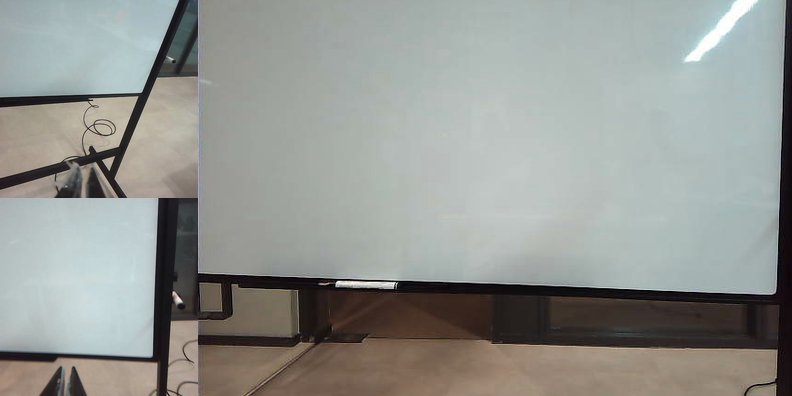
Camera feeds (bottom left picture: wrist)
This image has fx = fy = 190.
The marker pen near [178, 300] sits 381 mm from the gripper's fingertips.
